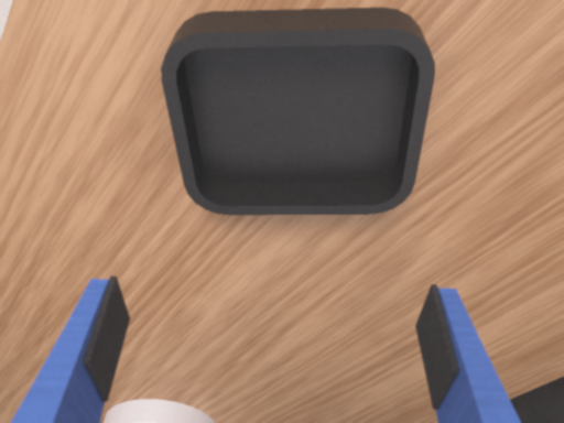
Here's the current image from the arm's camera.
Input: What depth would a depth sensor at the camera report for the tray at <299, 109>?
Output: 0.197 metres
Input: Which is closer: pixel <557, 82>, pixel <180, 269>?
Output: Pixel <557, 82>
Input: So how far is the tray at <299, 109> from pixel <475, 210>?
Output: 0.101 metres
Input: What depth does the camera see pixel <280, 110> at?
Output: 0.198 metres
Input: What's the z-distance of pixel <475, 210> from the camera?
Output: 0.234 metres
